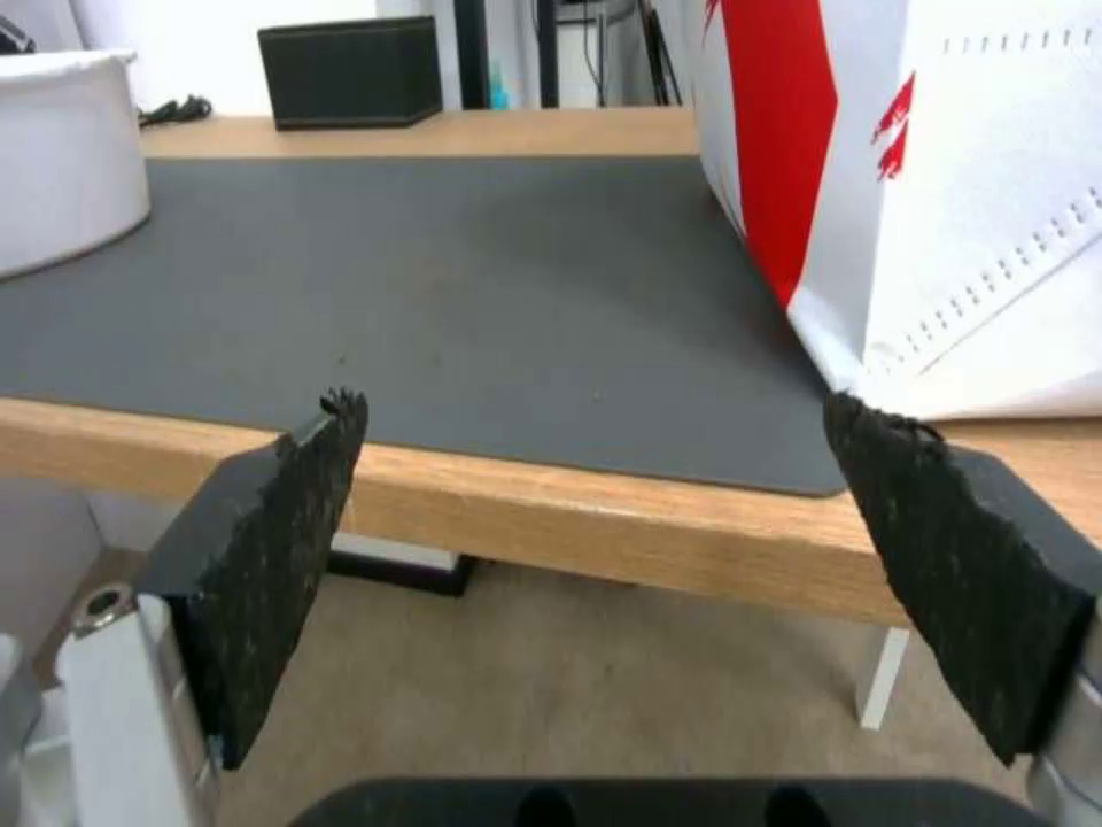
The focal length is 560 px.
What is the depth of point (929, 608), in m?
0.096
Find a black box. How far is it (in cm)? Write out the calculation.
Position in the image: (365, 72)
Endpoints: (267, 81), (438, 69)
Apparent size = √((438 − 267)² + (81 − 69)²) = 171 px
Real size ≈ 22.9 cm
Depth = focal length × real size ÷ apparent size = 560 × 22.9 ÷ 171 = 75.0 cm
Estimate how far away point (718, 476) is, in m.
0.218
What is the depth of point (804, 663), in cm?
112.8
